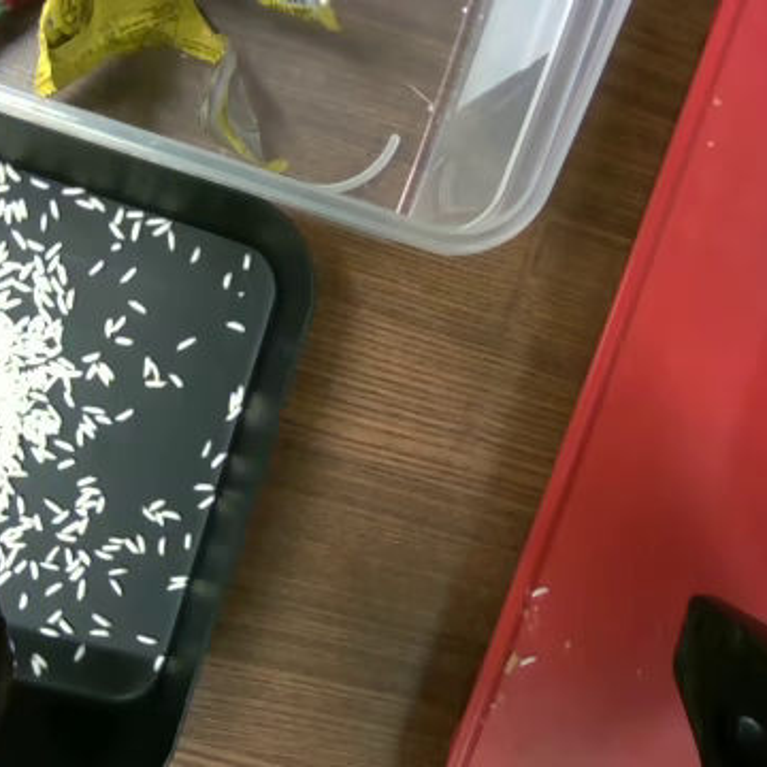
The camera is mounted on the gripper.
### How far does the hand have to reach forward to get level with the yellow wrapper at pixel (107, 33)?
Still 13.6cm.

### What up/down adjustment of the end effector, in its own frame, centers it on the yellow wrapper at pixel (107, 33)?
Move 7.6cm up.

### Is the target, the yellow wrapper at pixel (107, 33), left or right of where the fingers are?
Left, judging by the image.

